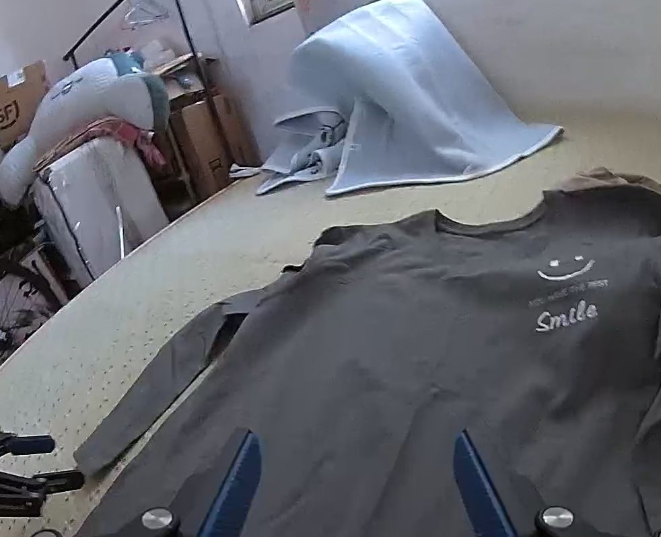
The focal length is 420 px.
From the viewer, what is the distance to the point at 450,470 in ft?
0.795

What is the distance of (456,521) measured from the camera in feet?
0.687

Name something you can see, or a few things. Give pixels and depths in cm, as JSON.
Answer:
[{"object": "pale blue blanket", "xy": [400, 99], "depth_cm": 86.9}, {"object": "shirt", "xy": [434, 402], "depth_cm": 29.8}]

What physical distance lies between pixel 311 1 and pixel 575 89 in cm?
87.1

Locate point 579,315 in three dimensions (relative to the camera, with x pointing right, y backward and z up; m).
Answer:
(0.197, -0.285, -0.032)

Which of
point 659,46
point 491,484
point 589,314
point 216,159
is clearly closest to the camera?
point 491,484

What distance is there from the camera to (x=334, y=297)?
464 millimetres

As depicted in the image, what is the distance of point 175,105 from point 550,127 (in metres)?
1.304

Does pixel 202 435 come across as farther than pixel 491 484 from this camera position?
Yes

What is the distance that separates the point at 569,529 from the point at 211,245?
85.8cm

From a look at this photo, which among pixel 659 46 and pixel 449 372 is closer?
pixel 449 372

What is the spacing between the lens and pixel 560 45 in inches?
36.87

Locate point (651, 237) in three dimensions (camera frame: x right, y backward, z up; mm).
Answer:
(287, -292, 40)

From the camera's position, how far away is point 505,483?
0.078 m

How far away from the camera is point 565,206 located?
1.399ft

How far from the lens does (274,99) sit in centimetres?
157.8

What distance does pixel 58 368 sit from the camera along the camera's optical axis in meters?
0.615

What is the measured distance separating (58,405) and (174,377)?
243 mm
